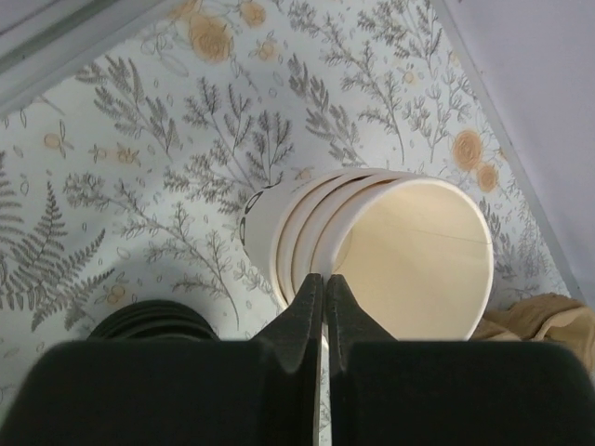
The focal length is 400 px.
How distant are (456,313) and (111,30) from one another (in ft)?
0.896

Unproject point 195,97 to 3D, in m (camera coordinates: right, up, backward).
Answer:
(-0.071, 0.089, -0.291)

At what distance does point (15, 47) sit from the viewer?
25.7 cm

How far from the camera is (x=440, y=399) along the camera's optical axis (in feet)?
0.100

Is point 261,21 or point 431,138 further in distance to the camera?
point 431,138

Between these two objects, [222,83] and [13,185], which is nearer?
[13,185]

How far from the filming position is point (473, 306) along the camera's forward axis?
7.13 inches

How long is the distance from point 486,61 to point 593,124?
0.369 feet

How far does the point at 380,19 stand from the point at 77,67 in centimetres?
23.2

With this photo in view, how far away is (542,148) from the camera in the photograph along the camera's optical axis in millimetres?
388

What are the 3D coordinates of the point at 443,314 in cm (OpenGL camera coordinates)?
(7.2, -4.5, -18.9)

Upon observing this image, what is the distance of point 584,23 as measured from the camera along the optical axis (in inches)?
10.90

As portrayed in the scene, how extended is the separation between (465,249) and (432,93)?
0.227 metres

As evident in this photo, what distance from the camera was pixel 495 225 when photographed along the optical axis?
412 mm

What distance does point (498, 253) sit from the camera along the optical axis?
0.419 m

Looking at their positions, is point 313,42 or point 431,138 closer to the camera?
point 313,42

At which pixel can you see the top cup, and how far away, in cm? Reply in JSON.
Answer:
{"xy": [412, 252], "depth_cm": 20.9}

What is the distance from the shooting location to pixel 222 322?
0.319m
